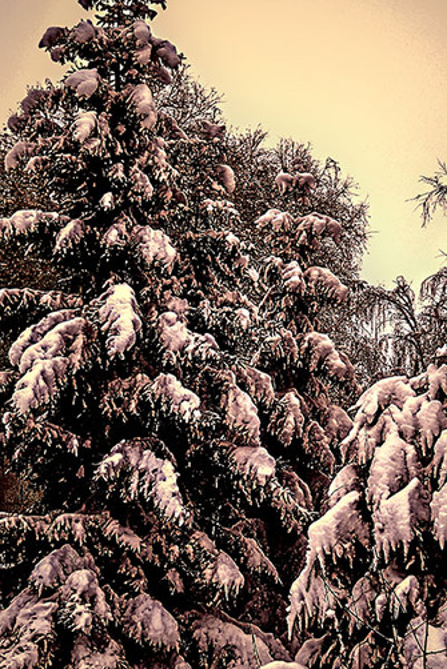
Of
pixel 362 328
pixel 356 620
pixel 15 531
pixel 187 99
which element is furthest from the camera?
pixel 187 99

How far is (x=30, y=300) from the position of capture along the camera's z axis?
8630 mm

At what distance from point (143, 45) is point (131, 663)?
7340mm

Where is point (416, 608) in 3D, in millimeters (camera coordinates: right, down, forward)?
(1308, 1856, 4672)

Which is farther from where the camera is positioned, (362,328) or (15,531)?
(362,328)

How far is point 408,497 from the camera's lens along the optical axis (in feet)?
15.7

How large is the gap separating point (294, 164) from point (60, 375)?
23.2ft

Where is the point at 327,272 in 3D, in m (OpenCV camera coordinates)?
(1.74, -1.03, 11.81)

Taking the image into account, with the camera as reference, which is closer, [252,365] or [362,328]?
[252,365]

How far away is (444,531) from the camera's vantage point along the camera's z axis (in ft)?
15.0

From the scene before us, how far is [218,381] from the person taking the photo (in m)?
8.97

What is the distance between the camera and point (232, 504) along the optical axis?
30.4ft

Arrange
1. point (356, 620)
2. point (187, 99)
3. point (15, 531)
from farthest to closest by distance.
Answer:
point (187, 99)
point (15, 531)
point (356, 620)

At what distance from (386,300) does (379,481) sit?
364 inches

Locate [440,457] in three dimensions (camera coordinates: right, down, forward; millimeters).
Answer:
(1513, 858, 4836)

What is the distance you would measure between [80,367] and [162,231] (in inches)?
84.4

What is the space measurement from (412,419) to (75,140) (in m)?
5.79

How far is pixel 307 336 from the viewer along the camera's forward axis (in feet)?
38.3

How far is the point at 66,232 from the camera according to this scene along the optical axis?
836 centimetres

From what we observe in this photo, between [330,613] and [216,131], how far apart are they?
7606 millimetres

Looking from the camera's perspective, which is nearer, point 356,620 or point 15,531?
point 356,620

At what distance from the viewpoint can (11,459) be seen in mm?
8075

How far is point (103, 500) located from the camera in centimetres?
806
